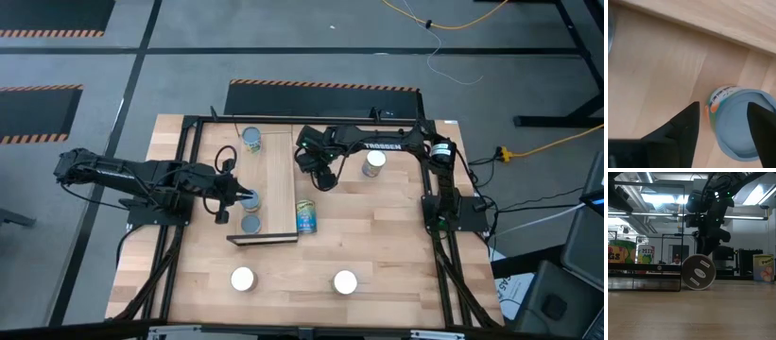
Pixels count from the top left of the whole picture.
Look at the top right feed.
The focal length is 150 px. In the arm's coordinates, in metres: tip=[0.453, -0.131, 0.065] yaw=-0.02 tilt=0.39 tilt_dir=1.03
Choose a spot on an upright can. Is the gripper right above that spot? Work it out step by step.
Upright can: pixel (739, 122)
Going straight down, the gripper lands at: (715, 104)
Offset right in the image ~ 0.021 m
Offset up in the image ~ -0.016 m
Image right, in the arm's axes = (cos(yaw), sin(yaw)) = (cos(-0.02), sin(-0.02)) = (1.000, -0.020)
Image up, in the arm's axes = (-sin(yaw), cos(yaw)) = (0.020, 1.000)
Move = offset right * image right + offset up * image up = 0.021 * (1.000, -0.020) + (-0.016) * (0.020, 1.000) = (0.021, -0.016) m
Target = tip + move = (0.453, -0.131) + (0.021, -0.016) = (0.474, -0.147) m
Distance to move = sqrt(0.021**2 + (-0.016)**2) = 0.026 m
Lined up (within 0.02 m)? 0.026 >= 0.02, so no
